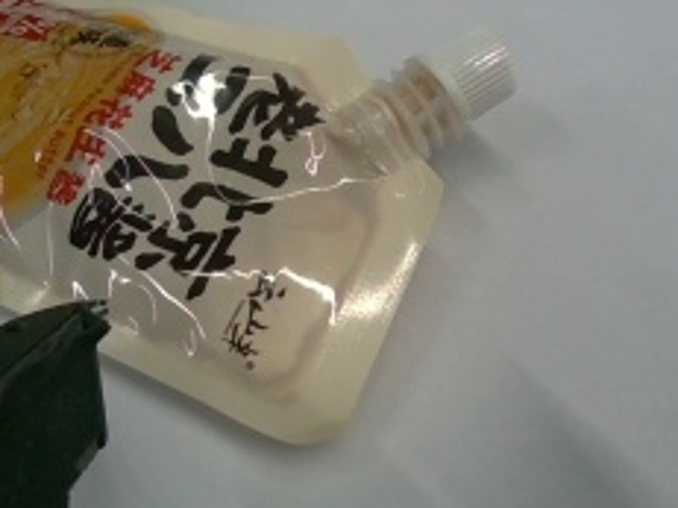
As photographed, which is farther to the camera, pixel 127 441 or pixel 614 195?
pixel 614 195

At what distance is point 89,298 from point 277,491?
5.5 centimetres

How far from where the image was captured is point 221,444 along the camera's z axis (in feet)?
0.403

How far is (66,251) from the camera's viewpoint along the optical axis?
13.3cm

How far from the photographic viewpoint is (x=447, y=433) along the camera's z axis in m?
0.121

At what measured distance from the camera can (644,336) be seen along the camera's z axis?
12.9cm

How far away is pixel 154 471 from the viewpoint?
121mm

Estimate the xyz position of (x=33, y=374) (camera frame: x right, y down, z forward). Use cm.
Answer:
(-3.3, 1.3, 6.9)

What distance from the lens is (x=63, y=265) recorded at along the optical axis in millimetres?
133

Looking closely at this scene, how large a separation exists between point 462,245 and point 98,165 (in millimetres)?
80

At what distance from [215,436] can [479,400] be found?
0.052 metres

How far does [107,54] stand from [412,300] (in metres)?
0.092

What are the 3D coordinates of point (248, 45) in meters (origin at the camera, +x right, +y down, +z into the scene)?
(-0.023, -0.053, 0.167)

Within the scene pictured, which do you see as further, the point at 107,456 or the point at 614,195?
the point at 614,195

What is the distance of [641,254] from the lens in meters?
0.139

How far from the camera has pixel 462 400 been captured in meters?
0.124

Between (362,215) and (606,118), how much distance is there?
0.072 meters

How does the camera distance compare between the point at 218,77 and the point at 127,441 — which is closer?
the point at 127,441

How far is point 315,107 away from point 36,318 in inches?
3.29

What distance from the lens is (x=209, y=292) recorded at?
12.5cm

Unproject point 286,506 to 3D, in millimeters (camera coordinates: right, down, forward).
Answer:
(-10, 47, 116)
